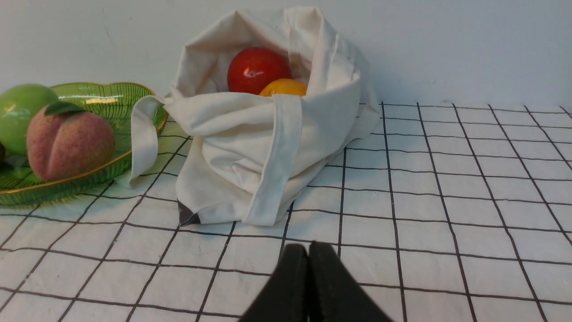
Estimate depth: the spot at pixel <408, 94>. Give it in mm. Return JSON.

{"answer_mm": 563}

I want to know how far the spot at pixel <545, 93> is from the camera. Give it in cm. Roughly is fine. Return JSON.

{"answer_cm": 55}

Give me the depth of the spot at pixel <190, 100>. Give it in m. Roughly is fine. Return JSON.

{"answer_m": 0.38}

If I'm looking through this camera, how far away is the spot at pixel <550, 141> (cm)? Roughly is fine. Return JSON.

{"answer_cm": 49}

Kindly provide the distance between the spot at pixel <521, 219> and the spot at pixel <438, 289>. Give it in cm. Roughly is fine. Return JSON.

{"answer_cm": 13}

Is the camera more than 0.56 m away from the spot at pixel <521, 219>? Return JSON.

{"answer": false}

